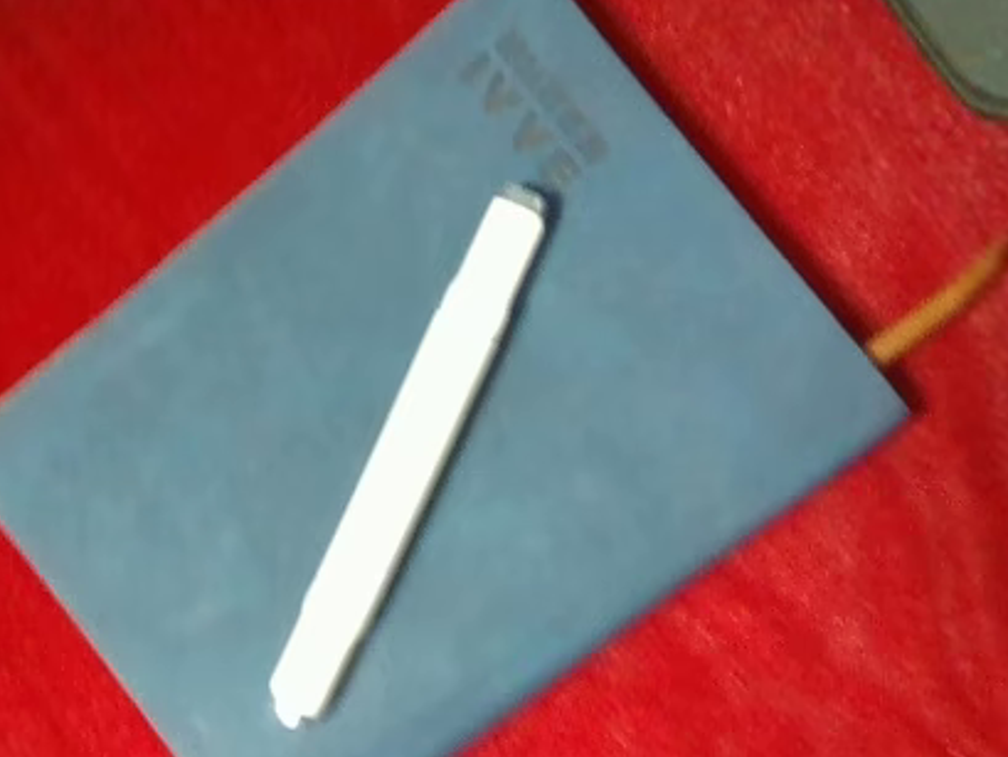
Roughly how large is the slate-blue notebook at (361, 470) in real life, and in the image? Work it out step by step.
True span: about 20.8 cm
Endpoints: (116, 673), (716, 177)
Apparent span = sqrt((716 - 116)^2 + (673 - 177)^2) = 778 px
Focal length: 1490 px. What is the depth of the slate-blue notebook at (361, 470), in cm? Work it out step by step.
Distance = focal length * true span / apparent span = 1490 * 20.8 / 778 = 39.8 cm
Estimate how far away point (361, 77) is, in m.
0.416
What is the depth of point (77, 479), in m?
0.421
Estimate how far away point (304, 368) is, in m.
0.406
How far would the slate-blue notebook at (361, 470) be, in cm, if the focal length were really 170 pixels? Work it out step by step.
Distance = focal length * true span / apparent span = 170 * 20.8 / 778 = 4.5 cm
